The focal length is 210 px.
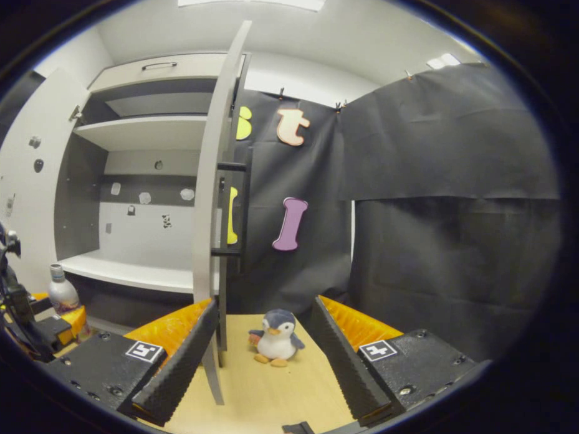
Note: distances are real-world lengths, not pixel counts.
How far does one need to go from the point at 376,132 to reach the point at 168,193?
958 mm

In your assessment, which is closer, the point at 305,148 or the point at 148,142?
the point at 148,142

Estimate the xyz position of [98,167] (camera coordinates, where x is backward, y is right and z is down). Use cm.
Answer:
(-41.3, -63.1, -20.1)

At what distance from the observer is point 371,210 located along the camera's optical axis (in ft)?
2.981

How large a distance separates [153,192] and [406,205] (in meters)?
0.973

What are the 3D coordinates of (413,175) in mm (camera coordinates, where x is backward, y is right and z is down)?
(-687, 516, -193)

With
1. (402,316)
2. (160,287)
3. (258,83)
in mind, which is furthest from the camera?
(258,83)

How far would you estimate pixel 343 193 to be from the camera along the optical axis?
1.049 meters

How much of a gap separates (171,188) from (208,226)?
20.48 inches

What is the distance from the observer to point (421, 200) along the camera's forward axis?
0.689 metres

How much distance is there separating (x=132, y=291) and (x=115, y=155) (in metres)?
0.545

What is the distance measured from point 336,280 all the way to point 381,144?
854mm

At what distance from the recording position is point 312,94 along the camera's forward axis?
110.9 cm

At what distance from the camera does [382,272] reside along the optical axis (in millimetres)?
829

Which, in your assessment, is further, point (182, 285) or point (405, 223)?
point (405, 223)

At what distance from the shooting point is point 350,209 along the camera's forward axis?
109.4cm

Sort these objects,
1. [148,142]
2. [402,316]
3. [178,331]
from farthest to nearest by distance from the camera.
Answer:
[402,316]
[148,142]
[178,331]

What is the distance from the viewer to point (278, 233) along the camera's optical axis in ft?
3.285

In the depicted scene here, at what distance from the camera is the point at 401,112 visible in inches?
27.36

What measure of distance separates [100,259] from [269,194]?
31.93 inches

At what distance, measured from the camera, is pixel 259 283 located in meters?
0.991

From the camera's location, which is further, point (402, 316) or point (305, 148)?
point (305, 148)

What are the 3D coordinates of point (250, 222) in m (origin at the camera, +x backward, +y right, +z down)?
(-0.948, -0.187, 0.031)
